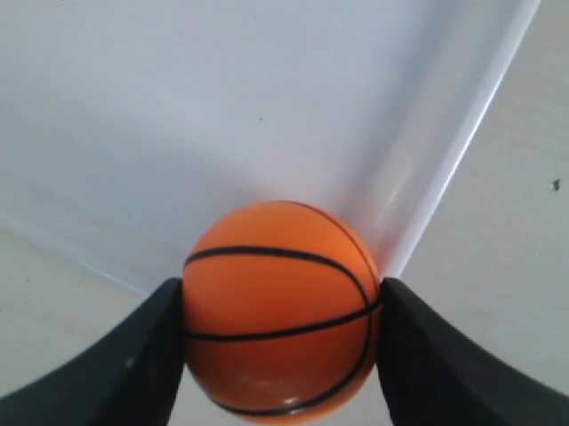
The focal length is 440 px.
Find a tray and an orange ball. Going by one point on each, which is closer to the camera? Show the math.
Tray: pixel (221, 107), depth ≈ 15.2 cm
Orange ball: pixel (279, 311), depth ≈ 9.8 cm
Depths: 9.8 < 15.2
Closer: orange ball
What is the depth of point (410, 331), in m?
0.095
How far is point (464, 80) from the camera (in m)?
0.133
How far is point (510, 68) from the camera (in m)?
0.132
